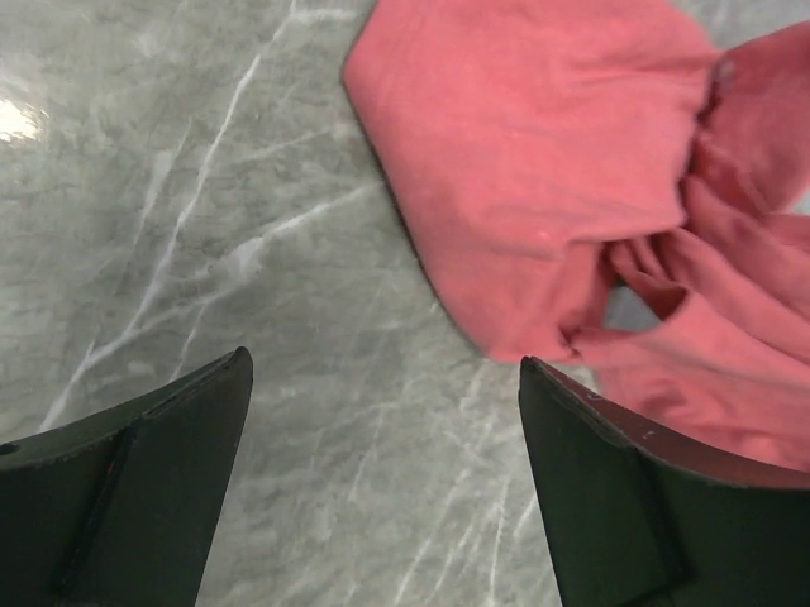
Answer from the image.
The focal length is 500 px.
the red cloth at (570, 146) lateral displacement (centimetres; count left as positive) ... -9.1
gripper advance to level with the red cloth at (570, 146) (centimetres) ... 14.8
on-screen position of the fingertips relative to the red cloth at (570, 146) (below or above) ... below
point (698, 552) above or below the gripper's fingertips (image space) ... below
